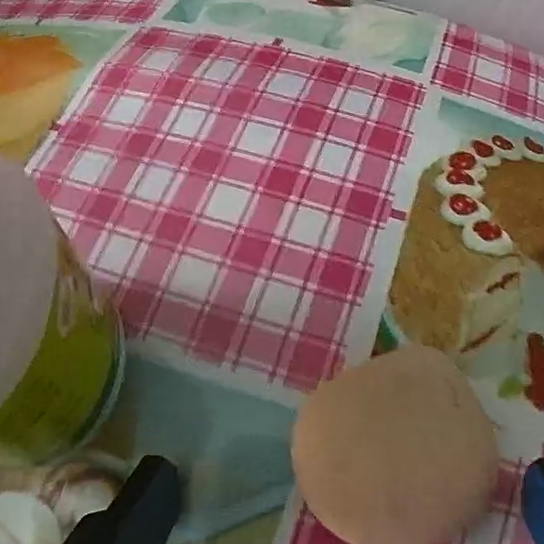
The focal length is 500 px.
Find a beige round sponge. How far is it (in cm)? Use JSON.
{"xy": [396, 455], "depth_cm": 10.8}
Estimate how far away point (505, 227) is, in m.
0.15
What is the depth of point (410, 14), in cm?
18.4
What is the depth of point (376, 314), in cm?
13.5
